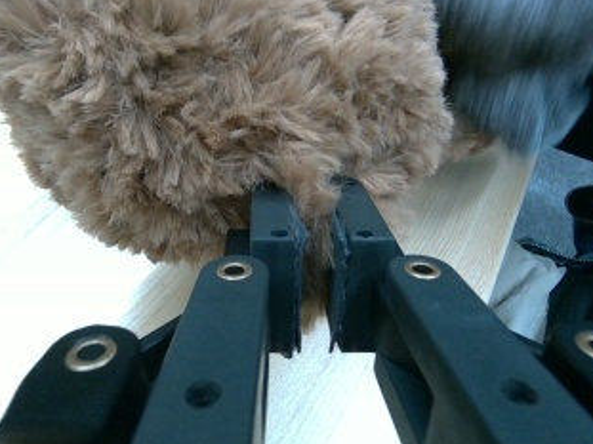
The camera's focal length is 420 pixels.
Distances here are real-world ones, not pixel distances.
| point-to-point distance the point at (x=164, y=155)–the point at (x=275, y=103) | 1.2 inches. |
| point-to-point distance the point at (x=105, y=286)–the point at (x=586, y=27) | 9.5 inches. |
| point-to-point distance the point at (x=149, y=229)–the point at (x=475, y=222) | 8.4 inches. |
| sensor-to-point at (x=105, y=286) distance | 7.6 inches. |
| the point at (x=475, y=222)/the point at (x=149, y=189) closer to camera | The point at (x=149, y=189). |
